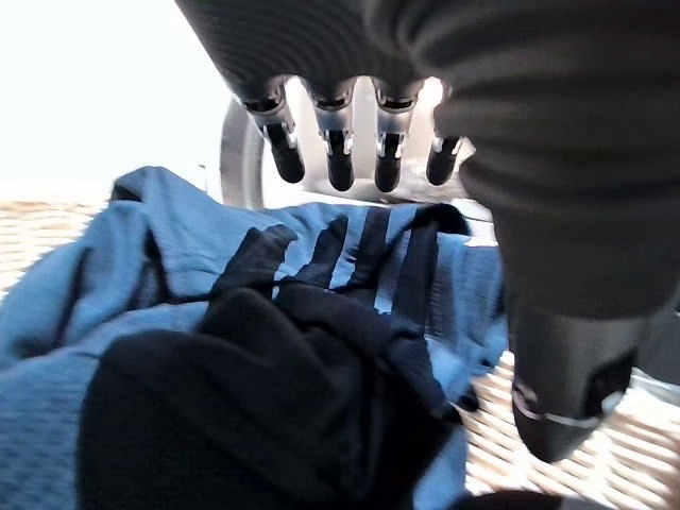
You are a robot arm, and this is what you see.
- Could you work out the distance between the spot at pixel 177,480 and the spot at pixel 262,40 (centimetres)?
= 10.0
- Tell me how far into the scene the spot at pixel 549,183 sits, measured from the camera. (Unit: centimetres)
= 5.6
- Distance of the spot at pixel 543,122 from camera < 3 cm?
= no
